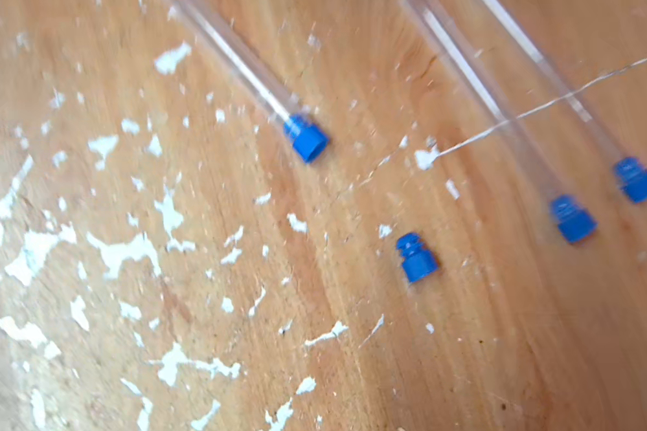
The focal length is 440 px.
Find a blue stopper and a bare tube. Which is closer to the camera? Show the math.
Blue stopper: at (417, 257), depth: about 20.9 cm
Bare tube: at (443, 35), depth: about 24.5 cm
Comparison: 20.9 < 24.5
Closer to the camera: blue stopper
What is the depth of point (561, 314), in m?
0.226
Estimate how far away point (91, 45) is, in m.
0.220
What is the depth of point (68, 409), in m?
0.192
